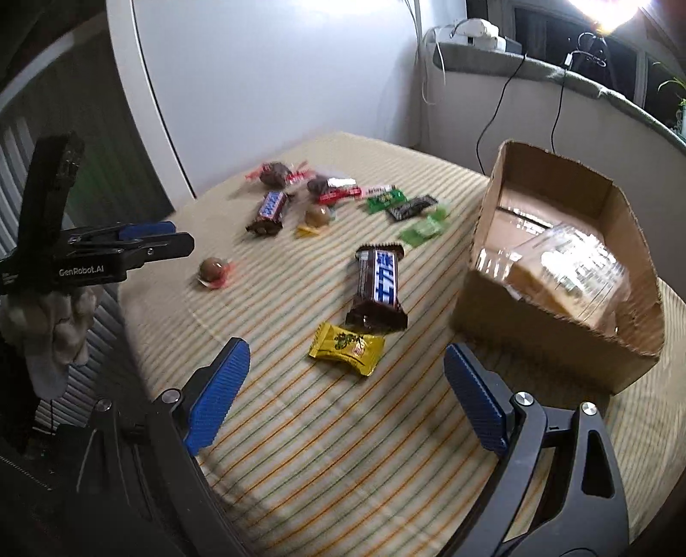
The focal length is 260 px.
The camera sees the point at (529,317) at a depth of 0.12 m.
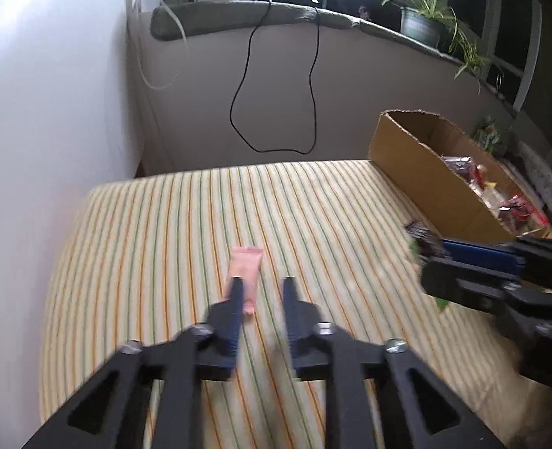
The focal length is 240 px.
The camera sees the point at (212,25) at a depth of 0.32 m.
